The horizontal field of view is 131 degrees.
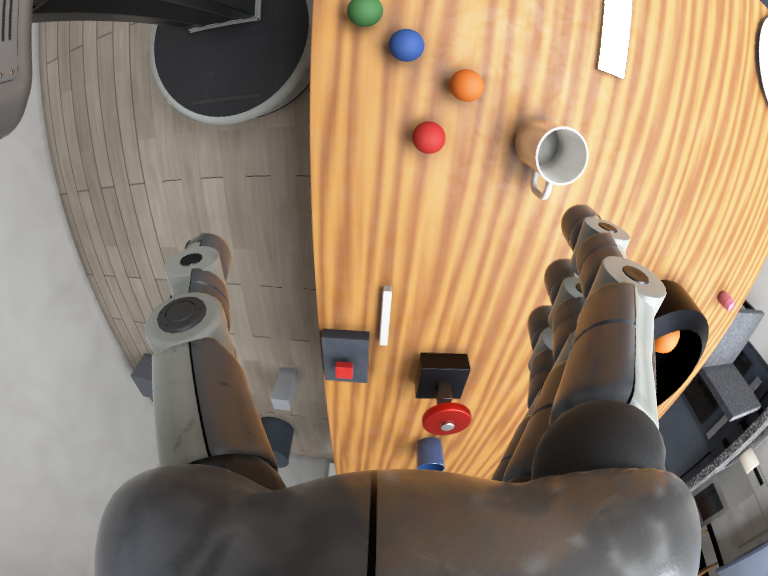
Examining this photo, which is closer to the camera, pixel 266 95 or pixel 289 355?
pixel 266 95

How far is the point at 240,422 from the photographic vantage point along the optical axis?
0.071m

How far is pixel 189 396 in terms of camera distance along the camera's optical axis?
7.0cm

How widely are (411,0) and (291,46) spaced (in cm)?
58.0

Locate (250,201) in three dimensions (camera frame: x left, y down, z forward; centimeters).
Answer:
(56.5, -36.6, 131.7)

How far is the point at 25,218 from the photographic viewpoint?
3.281ft

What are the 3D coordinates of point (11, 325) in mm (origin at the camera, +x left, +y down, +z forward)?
(1893, 191, 938)

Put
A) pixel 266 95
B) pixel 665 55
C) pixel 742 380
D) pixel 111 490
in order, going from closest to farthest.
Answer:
pixel 665 55
pixel 266 95
pixel 742 380
pixel 111 490

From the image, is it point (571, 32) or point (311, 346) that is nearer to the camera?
point (571, 32)

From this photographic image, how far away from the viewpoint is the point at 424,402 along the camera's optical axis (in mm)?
853

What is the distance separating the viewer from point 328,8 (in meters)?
0.365

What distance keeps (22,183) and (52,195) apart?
0.240 m

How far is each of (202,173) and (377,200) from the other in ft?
3.566

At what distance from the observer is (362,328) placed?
705mm

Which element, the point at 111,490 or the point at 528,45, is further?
the point at 111,490

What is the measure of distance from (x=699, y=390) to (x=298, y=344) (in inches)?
110.94

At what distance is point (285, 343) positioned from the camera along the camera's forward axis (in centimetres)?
178.2

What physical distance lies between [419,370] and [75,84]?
6.438 feet

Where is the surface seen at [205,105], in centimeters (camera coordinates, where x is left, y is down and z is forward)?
(56.5, -57.7, 85.1)

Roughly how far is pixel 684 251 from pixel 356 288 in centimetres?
77.2

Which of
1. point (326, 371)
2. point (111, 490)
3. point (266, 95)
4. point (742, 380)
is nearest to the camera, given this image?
point (326, 371)

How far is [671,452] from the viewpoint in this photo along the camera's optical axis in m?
1.770

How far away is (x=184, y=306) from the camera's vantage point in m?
0.097
